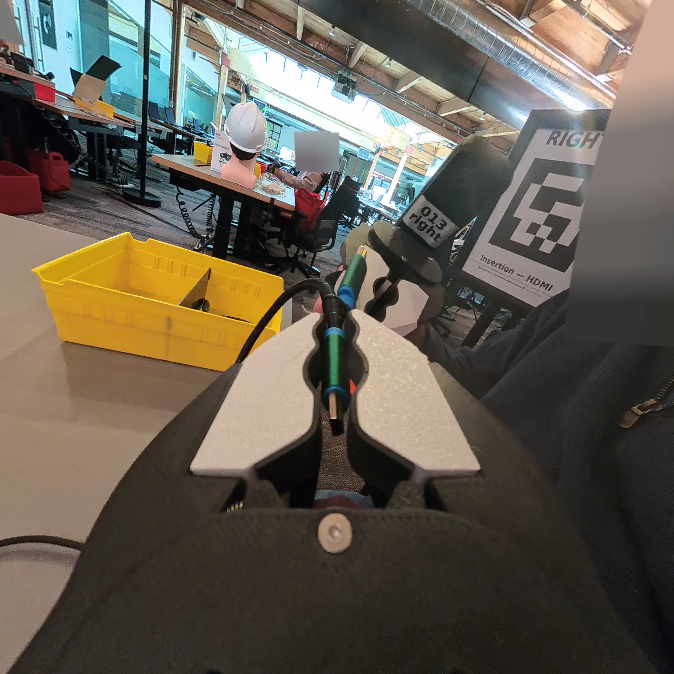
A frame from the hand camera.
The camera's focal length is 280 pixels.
Input: how far is it the surface at 301,332 to the surface at 61,335
Give it in cm.
Output: 43.7
Input: How far is it from the surface at 408,442 over to the surface at 64,59, in cm?
Output: 719.0
Input: The surface at 205,193 closer than 900 centimetres to the lens? Answer yes or no.
Output: Yes
Input: Between the surface at 64,59 and the surface at 635,358, which is further from where the shot was taken?
Output: surface at 64,59
Input: Work out how far the surface at 635,358 is from the surface at 205,193. Give it in cm.
Output: 568.7
Input: From where the camera stands, is the surface at 502,296 or the surface at 408,442 closer?
Output: surface at 408,442
